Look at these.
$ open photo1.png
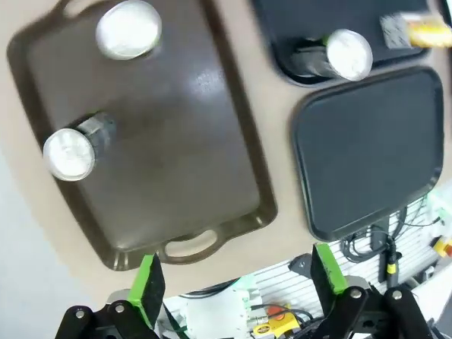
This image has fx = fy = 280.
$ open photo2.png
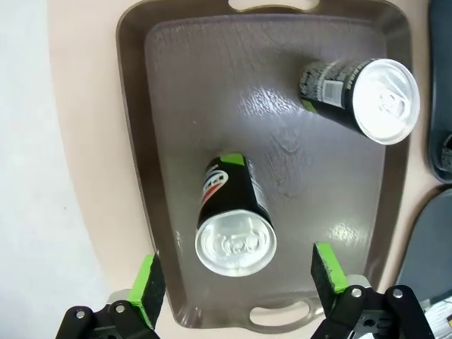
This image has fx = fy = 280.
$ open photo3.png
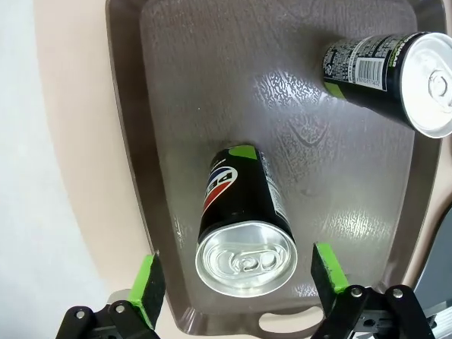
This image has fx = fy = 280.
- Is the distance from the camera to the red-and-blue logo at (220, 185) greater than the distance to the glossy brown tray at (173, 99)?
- nope
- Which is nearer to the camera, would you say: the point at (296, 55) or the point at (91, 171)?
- the point at (296, 55)
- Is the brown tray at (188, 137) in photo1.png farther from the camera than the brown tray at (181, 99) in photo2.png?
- yep
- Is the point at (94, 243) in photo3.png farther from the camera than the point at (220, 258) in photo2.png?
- yep
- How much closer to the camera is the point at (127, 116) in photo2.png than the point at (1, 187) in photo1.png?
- 56.9 centimetres
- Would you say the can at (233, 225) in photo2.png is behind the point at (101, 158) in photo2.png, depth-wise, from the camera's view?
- nope
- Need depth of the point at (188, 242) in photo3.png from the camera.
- 27.1 centimetres
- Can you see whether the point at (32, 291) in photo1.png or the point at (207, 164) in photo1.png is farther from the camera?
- the point at (32, 291) in photo1.png
